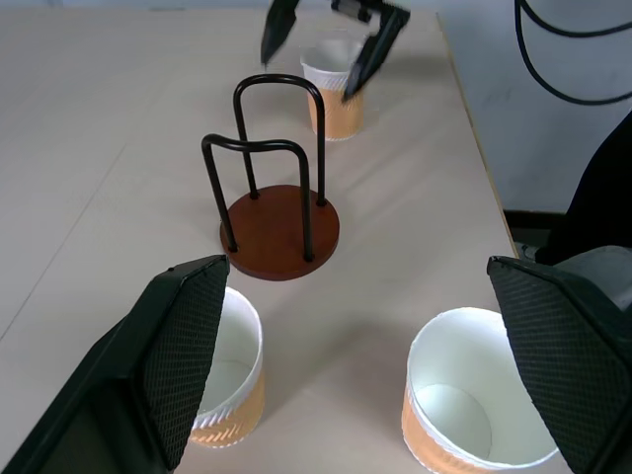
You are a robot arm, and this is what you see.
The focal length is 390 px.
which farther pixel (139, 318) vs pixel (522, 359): pixel (522, 359)
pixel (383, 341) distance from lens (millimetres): 284
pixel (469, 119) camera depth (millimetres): 448
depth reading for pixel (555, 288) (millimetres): 75
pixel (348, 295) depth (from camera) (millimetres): 308
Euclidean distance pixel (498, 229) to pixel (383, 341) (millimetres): 153
